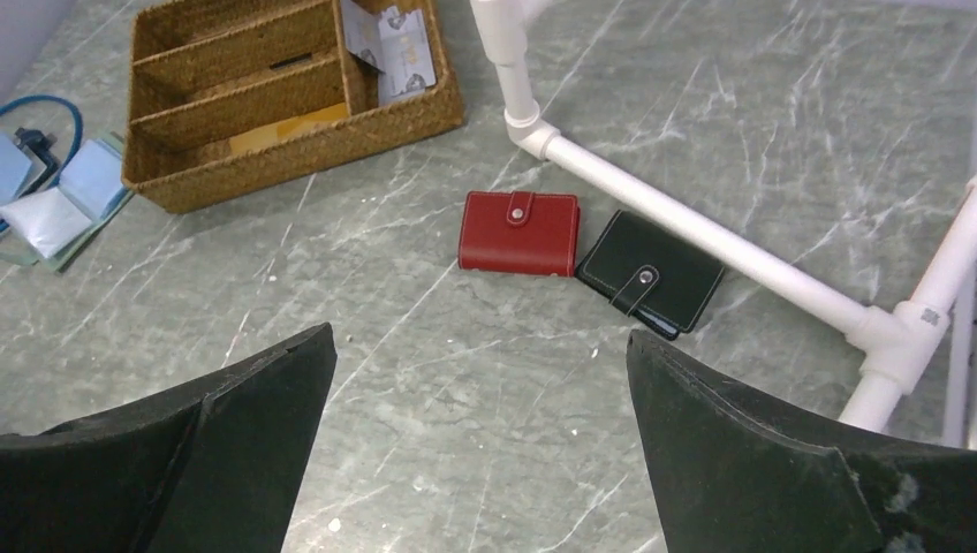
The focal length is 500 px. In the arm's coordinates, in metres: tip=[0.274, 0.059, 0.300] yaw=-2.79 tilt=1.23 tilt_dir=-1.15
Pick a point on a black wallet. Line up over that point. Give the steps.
Black wallet: at (645, 270)
Where the gripper would land: (557, 414)
Error right in the picture ~ 0.080 m
Error up in the picture ~ 0.114 m
Picture right, in the arm's axes = (cos(yaw), sin(yaw)) = (cos(-2.79), sin(-2.79)) = (-0.939, -0.344)
Picture up, in the arm's axes = (-sin(yaw), cos(yaw)) = (0.344, -0.939)
Move = error right * picture right + error up * picture up = 0.080 * (-0.939, -0.344) + 0.114 * (0.344, -0.939) = (-0.036, -0.135) m
Goal = tip + move = (0.274, 0.059) + (-0.036, -0.135) = (0.238, -0.076) m
Length of the move = sqrt((-0.036)**2 + (-0.135)**2) = 0.140 m
Lined up already (within 0.02 m)? 0.140 >= 0.02, so no
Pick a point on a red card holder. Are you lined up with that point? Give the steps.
Red card holder: at (520, 225)
Where the gripper would land: (557, 414)
Error right in the picture ~ -0.025 m
Error up in the picture ~ 0.164 m
Picture right, in the arm's axes = (cos(yaw), sin(yaw)) = (cos(-2.79), sin(-2.79)) = (-0.939, -0.344)
Picture up, in the arm's axes = (-sin(yaw), cos(yaw)) = (0.344, -0.939)
Move = error right * picture right + error up * picture up = -0.025 * (-0.939, -0.344) + 0.164 * (0.344, -0.939) = (0.080, -0.145) m
Goal = tip + move = (0.274, 0.059) + (0.080, -0.145) = (0.354, -0.086) m
Length of the move = sqrt(0.080**2 + (-0.145)**2) = 0.166 m
Lined up (within 0.02 m)? 0.166 >= 0.02, so no
